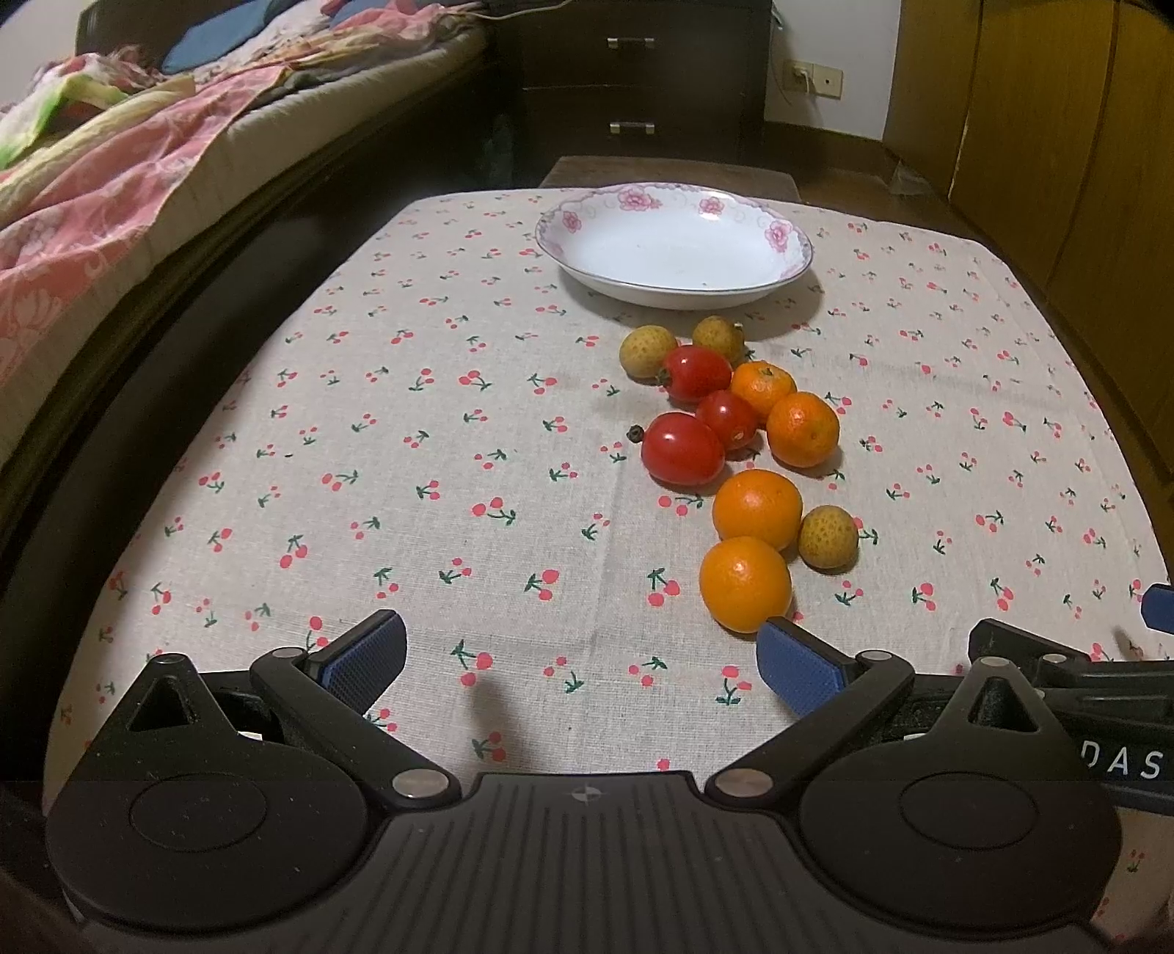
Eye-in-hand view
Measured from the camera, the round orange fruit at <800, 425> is 22.6 centimeters away.
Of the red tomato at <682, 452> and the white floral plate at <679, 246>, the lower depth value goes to the red tomato.
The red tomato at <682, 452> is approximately 3.5 centimeters in width.
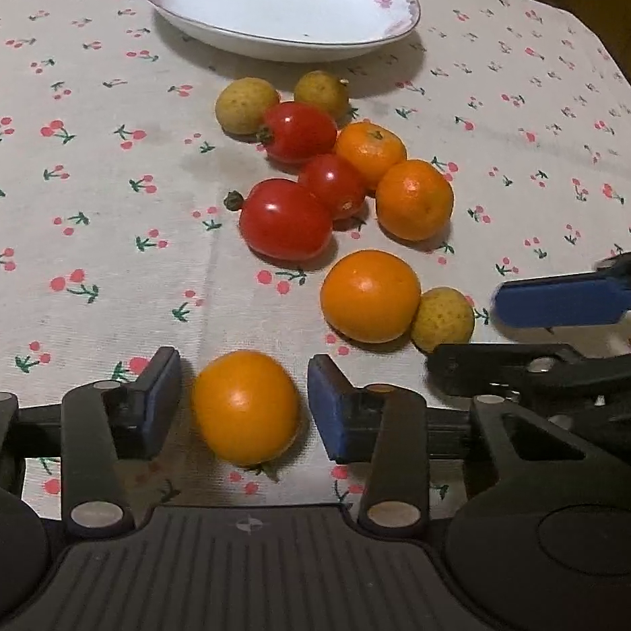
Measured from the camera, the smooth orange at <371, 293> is 16.7 centimeters away.
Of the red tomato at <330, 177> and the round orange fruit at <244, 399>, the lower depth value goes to the round orange fruit.
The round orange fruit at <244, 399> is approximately 3.0 centimeters in width.
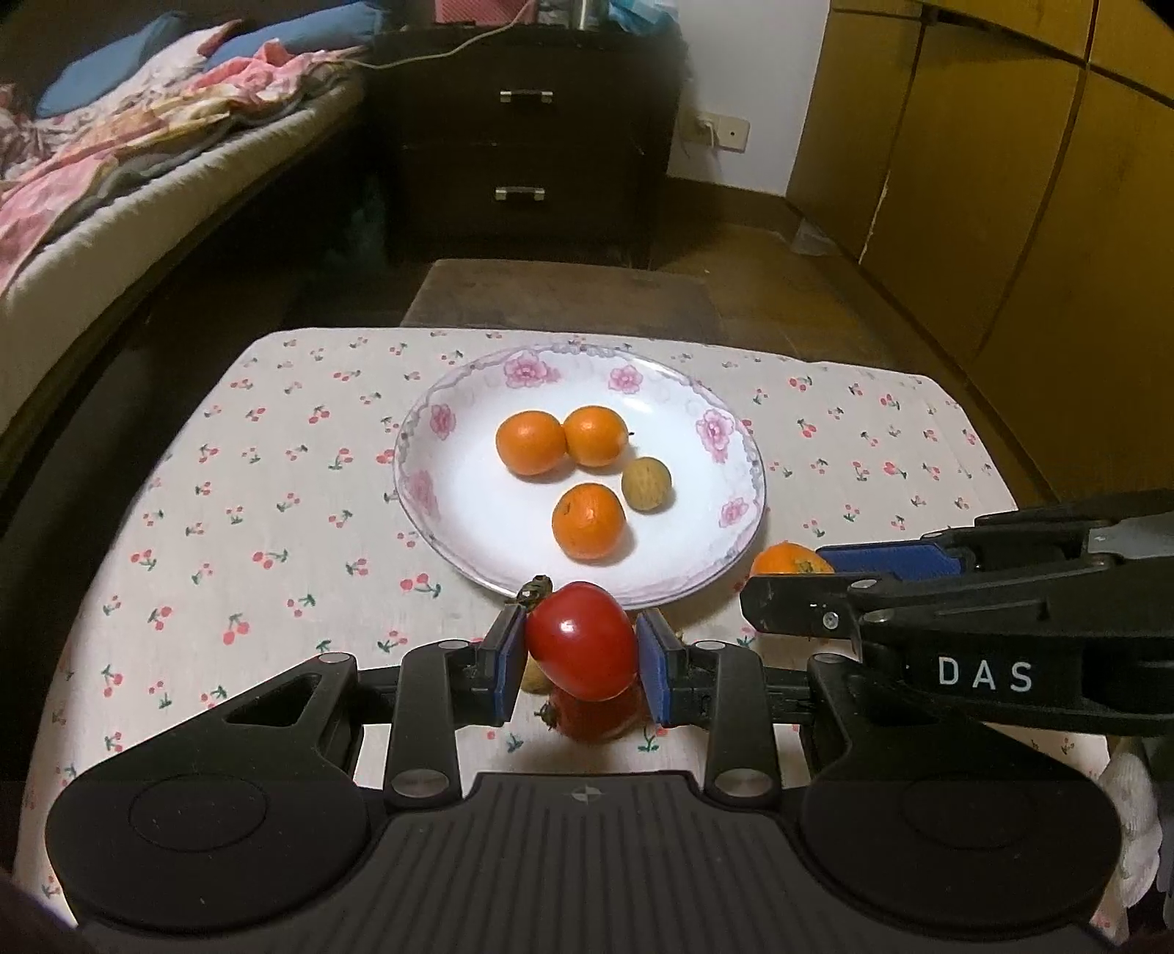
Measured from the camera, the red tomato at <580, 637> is 14.4 centimeters away.
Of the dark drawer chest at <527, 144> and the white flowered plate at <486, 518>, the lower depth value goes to the white flowered plate.
